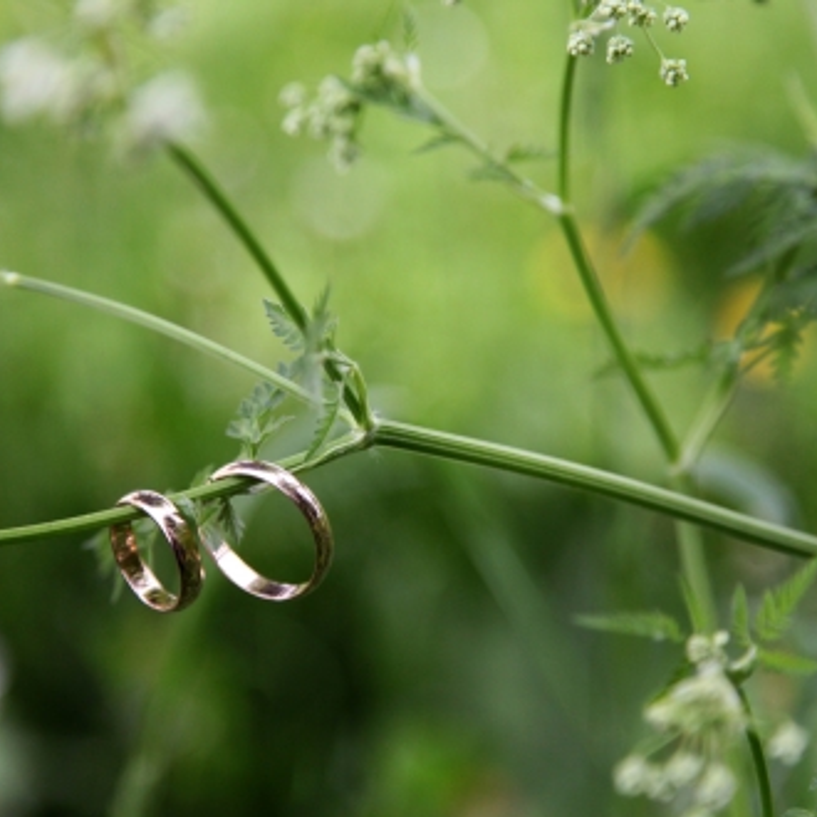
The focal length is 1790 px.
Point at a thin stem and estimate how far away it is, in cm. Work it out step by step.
Location: (263, 266)
Edges: (179, 144), (370, 427)
Apparent size = sqrt((370 - 179)^2 + (427 - 144)^2) = 341 px
Actual size ≈ 6.1 cm
Depth = focal length * actual size / apparent size = 1790 * 6.1 / 341 = 32.0 cm
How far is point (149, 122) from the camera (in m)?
0.321
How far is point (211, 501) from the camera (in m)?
0.266
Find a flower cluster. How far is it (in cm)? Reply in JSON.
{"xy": [699, 736], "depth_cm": 25.5}
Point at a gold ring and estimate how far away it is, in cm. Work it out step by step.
Location: (303, 506)
Edges: (271, 464), (280, 600)
Apparent size = sqrt((280 - 271)^2 + (600 - 464)^2) = 136 px
Actual size ≈ 2.1 cm
Depth = focal length * actual size / apparent size = 1790 * 2.1 / 136 = 27.6 cm
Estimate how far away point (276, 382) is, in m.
0.266
